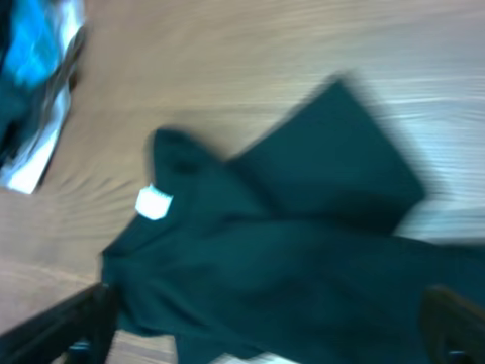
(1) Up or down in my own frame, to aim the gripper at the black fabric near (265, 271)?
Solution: To aim directly at the black fabric near (265, 271), the end effector must shift, in its own frame, down.
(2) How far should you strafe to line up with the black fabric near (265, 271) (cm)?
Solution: In the left-right direction, the black fabric near (265, 271) is displaced from the claw by 0.4 centimetres to the left.
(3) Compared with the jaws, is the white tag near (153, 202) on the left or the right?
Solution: The white tag near (153, 202) is positioned to the gripper's left.
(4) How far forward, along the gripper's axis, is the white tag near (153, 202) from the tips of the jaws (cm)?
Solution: The remaining forward travel before the fingers are even with the white tag near (153, 202) is 25.4 centimetres.
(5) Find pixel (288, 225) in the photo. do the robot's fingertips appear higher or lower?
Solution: The robot's fingertips are lower in the photo.
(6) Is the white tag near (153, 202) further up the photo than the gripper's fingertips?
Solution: Yes.
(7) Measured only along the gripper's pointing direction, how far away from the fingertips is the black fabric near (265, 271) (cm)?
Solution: Projected onto the approach axis, the distance from the fingertips to the black fabric near (265, 271) comes to 17.4 centimetres.
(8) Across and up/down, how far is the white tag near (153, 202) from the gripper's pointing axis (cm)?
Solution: The in-plane displacement from the gripper axis to the white tag near (153, 202) amounts to 13.1 centimetres to the left and 10.5 centimetres down.
